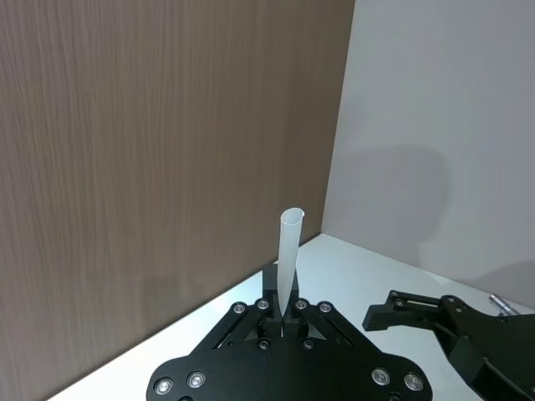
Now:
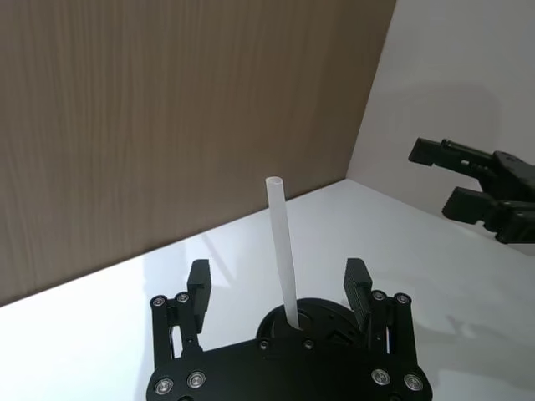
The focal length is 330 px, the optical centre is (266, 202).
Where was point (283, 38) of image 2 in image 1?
[241, 133]
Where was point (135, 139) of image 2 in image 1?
[111, 251]
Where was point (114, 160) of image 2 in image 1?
[92, 275]
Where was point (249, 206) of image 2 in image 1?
[229, 280]
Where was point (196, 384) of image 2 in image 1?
on the gripper
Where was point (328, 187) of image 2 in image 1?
[305, 245]
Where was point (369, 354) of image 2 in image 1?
on the gripper
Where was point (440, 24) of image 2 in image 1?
[384, 95]
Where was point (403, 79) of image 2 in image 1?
[360, 142]
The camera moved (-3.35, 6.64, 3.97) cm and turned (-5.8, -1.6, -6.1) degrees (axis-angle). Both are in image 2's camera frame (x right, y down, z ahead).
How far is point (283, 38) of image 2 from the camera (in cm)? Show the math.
In image 1: (241, 133)
Lens distortion: small
Without the rotation = (241, 133) rotated by (5.8, 1.6, 6.1) degrees = (259, 96)
Disparity in y = 96 - 38 = 58 px
Pixels from centre = 96 - 202 = -106 px
Depth = (focal length * move down - pixels from centre * move ahead) / disparity = (330 * 6.64 - (-106) * 3.97) / 58 = (2191.2 - (-420.82)) / 58 = 2612.02 / 58 = 45.0 cm
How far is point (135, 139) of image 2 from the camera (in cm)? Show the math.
In image 1: (111, 251)
Lens distortion: small
Without the rotation = (111, 251) rotated by (5.8, 1.6, 6.1) degrees = (121, 201)
Disparity in y = 201 - 139 = 62 px
Pixels from centre = 201 - 202 = -1 px
Depth = (focal length * move down - pixels from centre * move ahead) / disparity = (330 * 6.64 - (-1) * 3.97) / 62 = (2191.2 - (-3.97)) / 62 = 2195.17 / 62 = 35.4 cm
